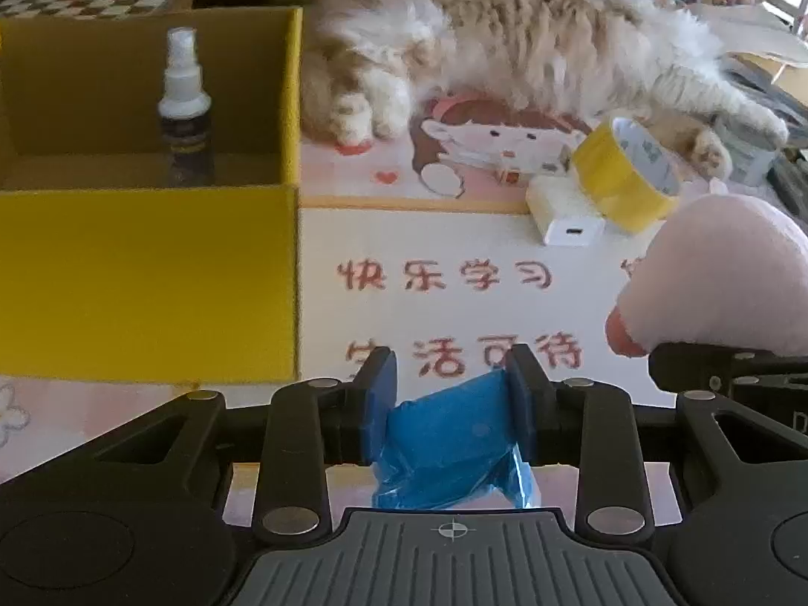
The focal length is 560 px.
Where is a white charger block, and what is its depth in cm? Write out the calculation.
Pixel: (565, 217)
Edges: (549, 175), (579, 246)
Span in the image = √((579 - 549)² + (246 - 175)²) = 77 px
Actual span ≈ 5.6 cm
Distance from the camera = focal length · actual span / span in the image = 560 · 5.6 / 77 = 40.7 cm
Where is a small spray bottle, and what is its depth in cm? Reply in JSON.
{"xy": [183, 115], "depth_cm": 29.1}
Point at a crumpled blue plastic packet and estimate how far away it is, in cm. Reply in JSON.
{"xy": [454, 444], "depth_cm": 11.1}
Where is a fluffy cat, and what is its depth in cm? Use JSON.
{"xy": [512, 45], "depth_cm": 51.4}
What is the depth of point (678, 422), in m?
0.087
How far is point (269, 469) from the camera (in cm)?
6.9
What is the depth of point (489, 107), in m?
0.533
